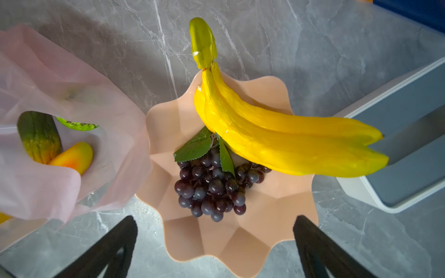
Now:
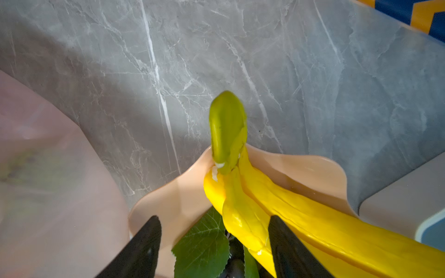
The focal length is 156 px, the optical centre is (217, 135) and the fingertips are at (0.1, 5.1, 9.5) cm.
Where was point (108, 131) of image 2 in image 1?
[128, 82]
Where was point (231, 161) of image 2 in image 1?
[204, 59]
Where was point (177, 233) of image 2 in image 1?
[177, 145]
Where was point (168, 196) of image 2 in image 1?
[170, 111]
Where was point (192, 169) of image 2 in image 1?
[186, 93]
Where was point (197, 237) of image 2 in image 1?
[191, 143]
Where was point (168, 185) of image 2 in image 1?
[170, 102]
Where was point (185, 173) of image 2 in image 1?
[181, 96]
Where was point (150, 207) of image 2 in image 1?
[158, 114]
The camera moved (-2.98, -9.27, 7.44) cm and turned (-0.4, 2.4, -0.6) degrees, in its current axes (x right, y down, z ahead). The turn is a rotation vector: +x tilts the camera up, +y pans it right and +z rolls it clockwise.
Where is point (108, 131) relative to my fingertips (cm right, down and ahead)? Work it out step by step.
Match in image 1: (128, 82)
Lens distortion: small, but non-square pixels can throw off triangulation
Depth ≈ 21.7 cm
Right of the camera = (x - centre x) · depth / focal length = (108 - 217) · 21.7 / 156 = -15.2 cm
Down from the camera = (y - centre y) · depth / focal length = (131 - 135) · 21.7 / 156 = -0.6 cm
Offset = (right, down, depth) - fingertips = (-15.2, -0.6, 21.7) - (0.1, 5.1, 9.5) = (-15.3, -5.7, 12.2) cm
Between the fingers? no
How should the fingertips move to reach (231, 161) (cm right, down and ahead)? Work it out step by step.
Match in image 1: (204, 59)
Lens distortion: small, but non-square pixels can throw off triangulation
Depth ≈ 9.6 cm
Right of the camera = (x - centre x) · depth / focal length = (231 - 217) · 9.6 / 156 = 0.9 cm
Down from the camera = (y - centre y) · depth / focal length = (161 - 135) · 9.6 / 156 = 1.6 cm
Offset = (right, down, depth) - fingertips = (0.9, 1.6, 9.6) - (0.1, 5.1, 9.5) = (0.8, -3.5, 0.1) cm
Between the fingers? no
